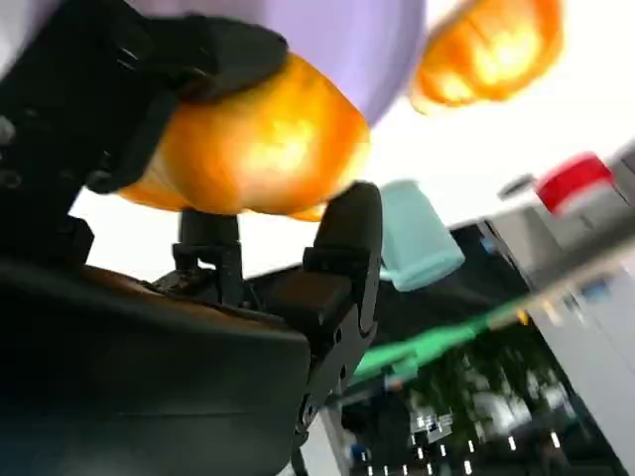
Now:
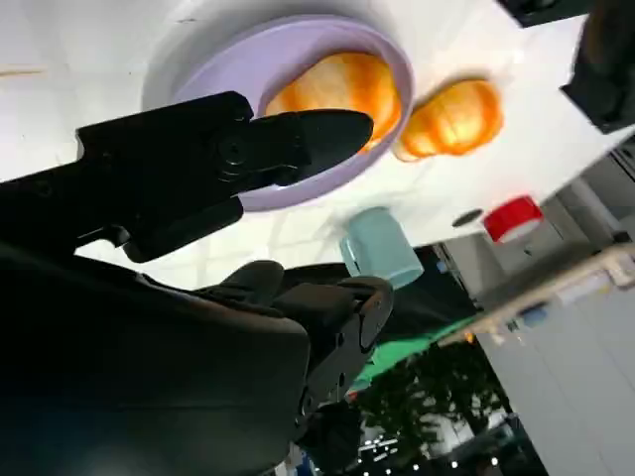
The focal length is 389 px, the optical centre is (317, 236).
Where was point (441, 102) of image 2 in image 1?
[471, 18]
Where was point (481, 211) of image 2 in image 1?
[532, 176]
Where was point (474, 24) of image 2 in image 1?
out of view
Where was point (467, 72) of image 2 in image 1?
out of view
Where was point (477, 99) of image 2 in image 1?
[528, 4]
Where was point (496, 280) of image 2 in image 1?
[550, 254]
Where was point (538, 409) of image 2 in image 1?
[606, 391]
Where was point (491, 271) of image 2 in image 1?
[544, 245]
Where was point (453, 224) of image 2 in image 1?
[499, 194]
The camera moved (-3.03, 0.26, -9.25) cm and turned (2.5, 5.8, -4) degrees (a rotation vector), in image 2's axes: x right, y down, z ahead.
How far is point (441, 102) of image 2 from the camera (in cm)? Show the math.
Same point in image 1: (471, 18)
Lens distortion: small
With the camera's turn undone = (471, 18) rotated by (-2.5, -5.8, 4) degrees = (437, 56)
Shift in y = 56 - 102 = -46 px
Pixels from centre = 56 - 236 = -180 px
Depth = (focal length * move down - pixels from centre * move ahead) / shift = (389 * 0.26 - (-180) * (-9.25)) / (-46) = (101.14 - 1665) / (-46) = -1563.86 / (-46) = 34.0 cm
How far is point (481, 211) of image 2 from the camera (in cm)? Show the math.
Same point in image 1: (532, 176)
Lens distortion: small
With the camera's turn undone = (532, 176) rotated by (-2.5, -5.8, 4) degrees = (485, 209)
Shift in x = 485 - 481 = 4 px, too small to triangulate
Estimated depth ≈ 67.1 cm
